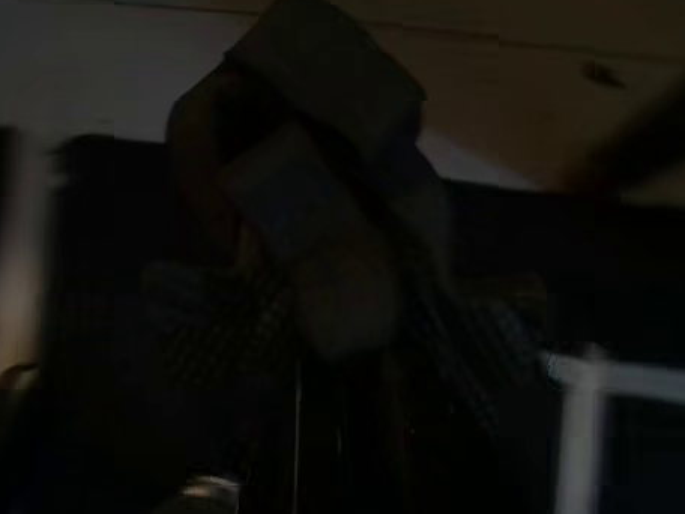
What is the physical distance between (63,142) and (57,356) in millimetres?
253

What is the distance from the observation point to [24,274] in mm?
673

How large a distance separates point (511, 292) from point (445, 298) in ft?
0.047

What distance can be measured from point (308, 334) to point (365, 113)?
0.035m

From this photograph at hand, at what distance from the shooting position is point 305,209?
8.6cm

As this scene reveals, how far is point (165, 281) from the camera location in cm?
9.7

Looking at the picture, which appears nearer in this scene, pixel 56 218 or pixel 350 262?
pixel 350 262

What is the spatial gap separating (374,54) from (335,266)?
3.8cm

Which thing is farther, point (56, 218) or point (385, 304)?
point (56, 218)

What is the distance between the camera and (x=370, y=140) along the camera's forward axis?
91mm

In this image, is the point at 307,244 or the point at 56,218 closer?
the point at 307,244

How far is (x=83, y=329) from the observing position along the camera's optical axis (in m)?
0.666

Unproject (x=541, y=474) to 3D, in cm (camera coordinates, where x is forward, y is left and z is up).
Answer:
(65.9, -21.3, -23.3)

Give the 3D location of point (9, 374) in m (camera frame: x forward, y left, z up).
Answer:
(0.631, 0.359, -0.127)

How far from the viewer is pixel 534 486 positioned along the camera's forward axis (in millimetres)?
657

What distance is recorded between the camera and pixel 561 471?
25.97 inches

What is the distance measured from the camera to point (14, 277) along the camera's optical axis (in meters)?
0.672

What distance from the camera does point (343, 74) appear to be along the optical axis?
0.312ft

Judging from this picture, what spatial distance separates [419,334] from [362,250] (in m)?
0.015

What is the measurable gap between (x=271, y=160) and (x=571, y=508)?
2.239 feet

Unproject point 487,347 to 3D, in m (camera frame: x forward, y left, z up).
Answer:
(0.097, -0.023, -0.014)
